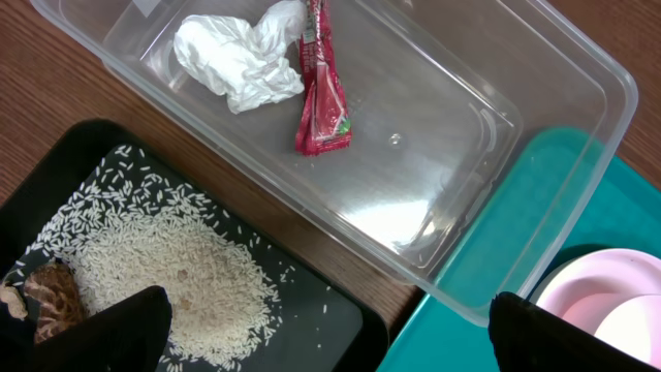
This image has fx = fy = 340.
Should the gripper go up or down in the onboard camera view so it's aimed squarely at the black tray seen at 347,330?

down

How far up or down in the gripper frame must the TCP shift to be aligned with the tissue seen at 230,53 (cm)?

5.5 cm up

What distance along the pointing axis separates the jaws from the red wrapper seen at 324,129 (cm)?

17.9 cm

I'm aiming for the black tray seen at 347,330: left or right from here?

right

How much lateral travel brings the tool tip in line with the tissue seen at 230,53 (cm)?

6.6 cm left

